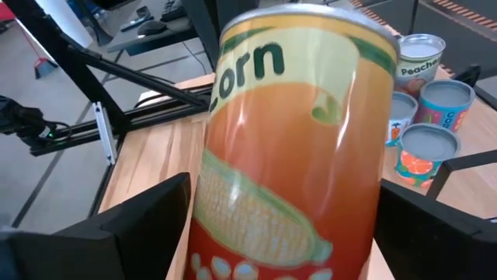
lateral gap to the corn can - right: 0.3 cm
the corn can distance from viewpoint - 7.0 cm
